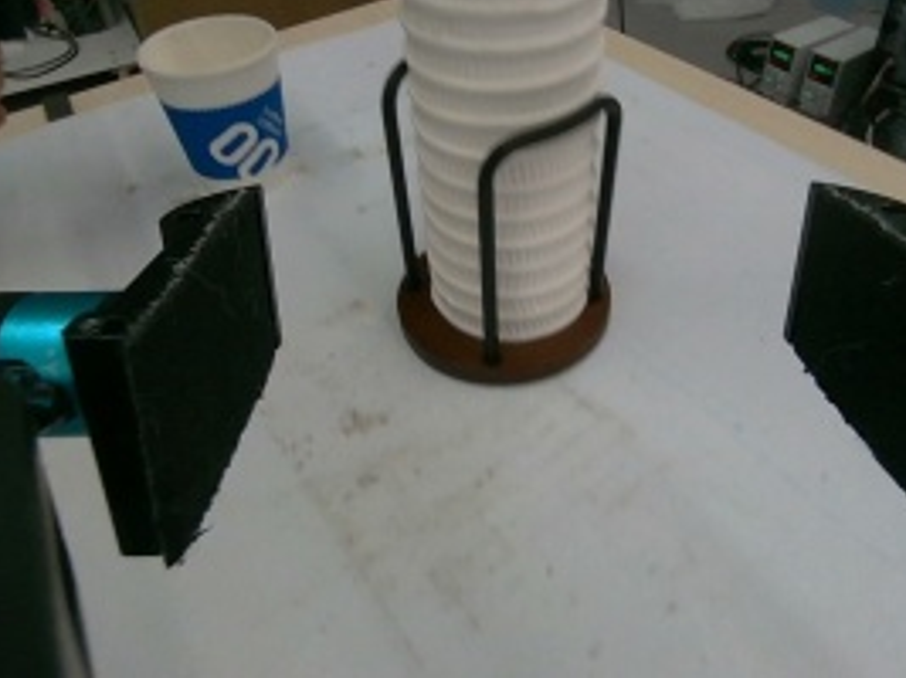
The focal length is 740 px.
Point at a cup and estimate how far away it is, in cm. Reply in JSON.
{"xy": [222, 79], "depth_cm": 40.2}
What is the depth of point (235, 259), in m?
0.096
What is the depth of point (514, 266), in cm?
31.3
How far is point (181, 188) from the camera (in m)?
0.474
